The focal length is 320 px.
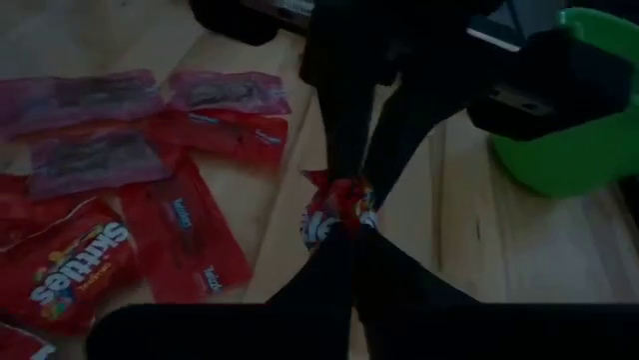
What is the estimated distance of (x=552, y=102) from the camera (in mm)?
144

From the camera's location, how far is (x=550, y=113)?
0.497 feet

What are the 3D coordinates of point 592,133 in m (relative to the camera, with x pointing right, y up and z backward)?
(0.220, 0.040, -0.261)

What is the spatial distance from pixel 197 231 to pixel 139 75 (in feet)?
0.556

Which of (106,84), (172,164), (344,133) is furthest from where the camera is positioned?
(106,84)

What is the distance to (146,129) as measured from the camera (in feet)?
0.856

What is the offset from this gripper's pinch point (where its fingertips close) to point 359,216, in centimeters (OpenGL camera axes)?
(0.2, 0.7, -0.2)

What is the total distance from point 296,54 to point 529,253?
31.5 cm

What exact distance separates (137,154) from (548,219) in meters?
0.383

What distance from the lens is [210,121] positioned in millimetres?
279

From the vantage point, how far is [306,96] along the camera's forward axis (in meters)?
0.337

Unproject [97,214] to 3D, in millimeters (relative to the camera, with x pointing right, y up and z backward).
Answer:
(-145, -21, -208)

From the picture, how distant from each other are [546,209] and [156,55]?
1.391ft

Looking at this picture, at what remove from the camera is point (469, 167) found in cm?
33.8

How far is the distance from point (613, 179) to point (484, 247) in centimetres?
14.2

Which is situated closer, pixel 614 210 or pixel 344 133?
pixel 344 133

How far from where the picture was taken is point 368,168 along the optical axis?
0.428 ft

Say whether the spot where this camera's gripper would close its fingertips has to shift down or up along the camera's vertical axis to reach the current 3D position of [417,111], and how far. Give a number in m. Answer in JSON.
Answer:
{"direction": "up", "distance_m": 0.047}

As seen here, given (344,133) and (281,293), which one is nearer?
(281,293)

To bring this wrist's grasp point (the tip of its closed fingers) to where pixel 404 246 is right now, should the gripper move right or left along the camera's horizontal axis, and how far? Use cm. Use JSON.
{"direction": "right", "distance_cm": 5.8}

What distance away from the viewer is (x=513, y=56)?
136 mm

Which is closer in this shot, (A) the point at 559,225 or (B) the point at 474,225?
(B) the point at 474,225

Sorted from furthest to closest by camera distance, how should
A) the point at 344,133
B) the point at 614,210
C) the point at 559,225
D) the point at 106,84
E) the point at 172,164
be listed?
the point at 614,210 > the point at 559,225 > the point at 106,84 > the point at 172,164 > the point at 344,133

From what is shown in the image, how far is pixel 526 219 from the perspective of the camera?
31.8 centimetres

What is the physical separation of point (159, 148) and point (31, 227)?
0.305ft

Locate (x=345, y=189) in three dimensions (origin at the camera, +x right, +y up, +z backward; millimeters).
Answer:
(9, -3, -119)

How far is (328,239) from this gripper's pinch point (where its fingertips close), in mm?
21
